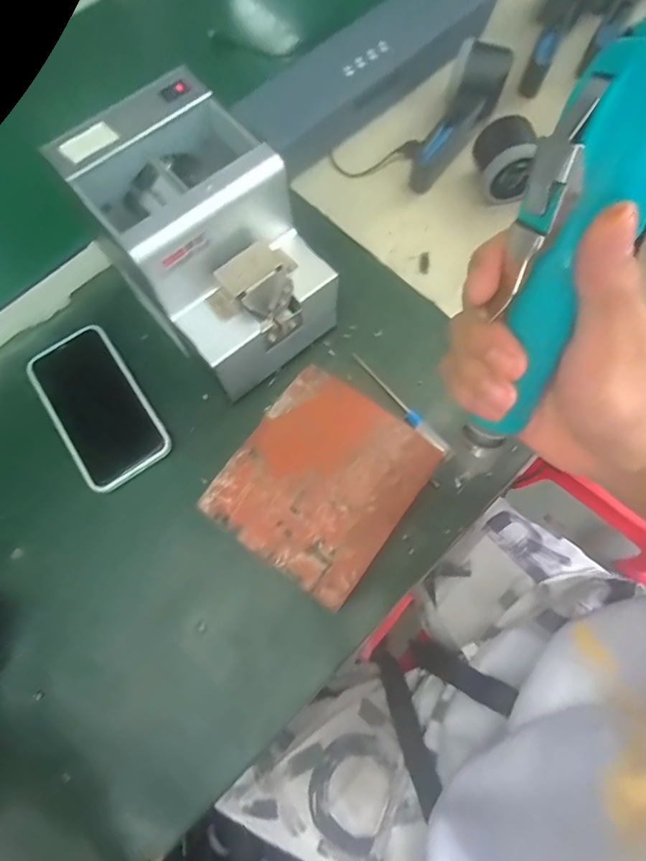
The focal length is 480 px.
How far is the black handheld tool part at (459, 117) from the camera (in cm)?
49.3
